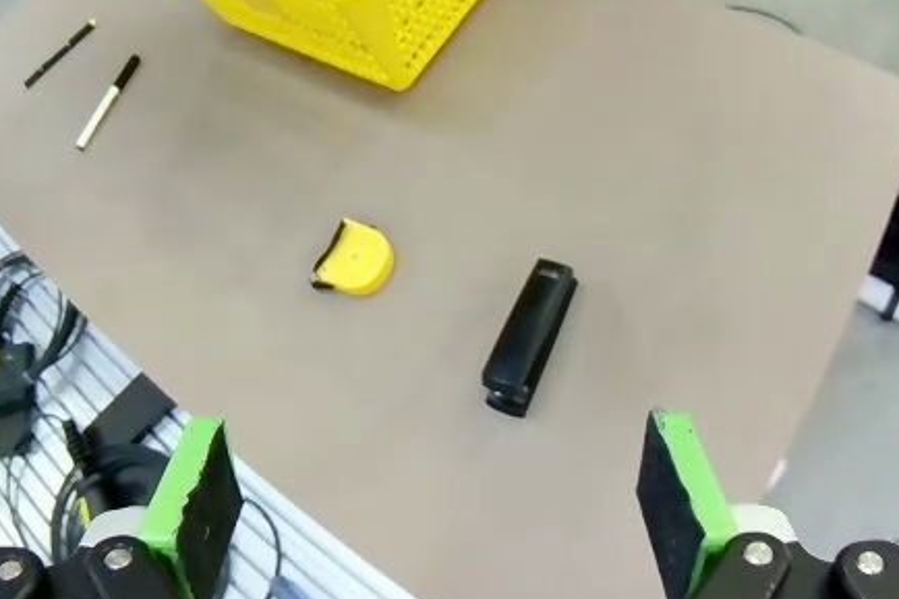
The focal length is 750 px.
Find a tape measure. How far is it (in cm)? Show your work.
Location: (353, 258)
Endpoints: (345, 293), (368, 226)
Size in the image = sqrt((368 - 345)^2 + (293 - 226)^2) = 71 px
True size: about 6.0 cm
Depth = focal length * true size / size in the image = 750 * 6.0 / 71 = 63.4 cm
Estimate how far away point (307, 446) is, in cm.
58.1
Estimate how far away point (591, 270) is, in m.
0.59
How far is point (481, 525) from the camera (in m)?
0.52
